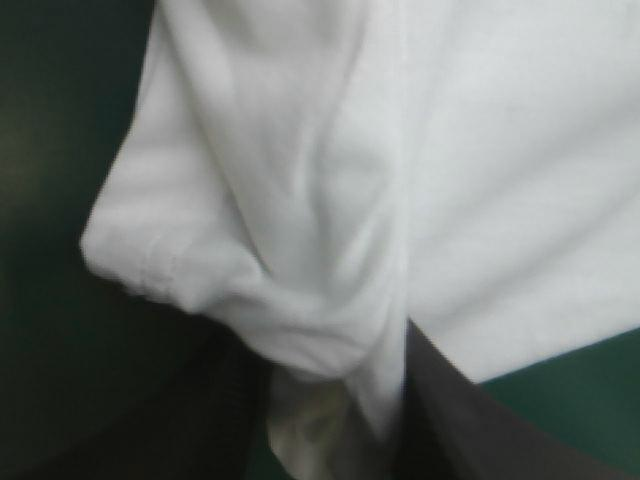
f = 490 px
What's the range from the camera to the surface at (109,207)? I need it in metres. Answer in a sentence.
The surface at (109,207) has a depth from the camera of 0.089 metres.
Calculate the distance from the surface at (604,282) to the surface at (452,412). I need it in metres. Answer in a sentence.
The distance of the surface at (604,282) from the surface at (452,412) is about 0.073 metres.
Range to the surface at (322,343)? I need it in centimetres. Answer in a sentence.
The camera is separated from the surface at (322,343) by 8.3 centimetres.
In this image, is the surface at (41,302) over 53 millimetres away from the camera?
Yep
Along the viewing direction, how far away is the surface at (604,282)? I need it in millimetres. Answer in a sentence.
The camera is separated from the surface at (604,282) by 125 millimetres.
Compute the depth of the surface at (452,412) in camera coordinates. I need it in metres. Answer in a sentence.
From the lens, the surface at (452,412) is about 0.075 metres away.
